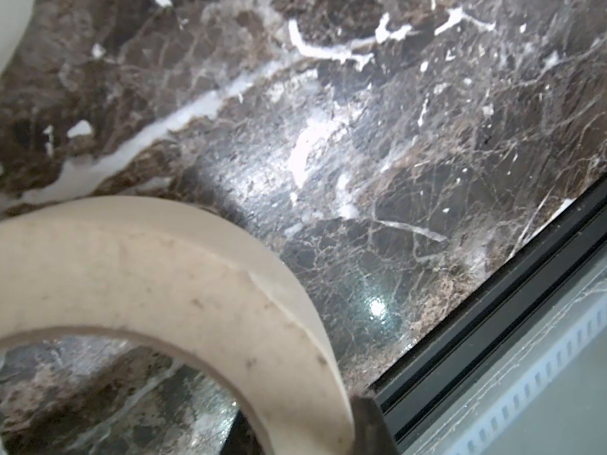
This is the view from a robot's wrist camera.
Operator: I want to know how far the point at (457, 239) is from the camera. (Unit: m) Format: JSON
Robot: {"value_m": 0.18}
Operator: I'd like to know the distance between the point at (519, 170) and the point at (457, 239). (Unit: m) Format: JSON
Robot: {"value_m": 0.05}
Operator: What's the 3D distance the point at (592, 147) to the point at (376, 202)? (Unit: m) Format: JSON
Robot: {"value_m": 0.15}
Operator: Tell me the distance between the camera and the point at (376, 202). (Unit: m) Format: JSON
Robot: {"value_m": 0.15}
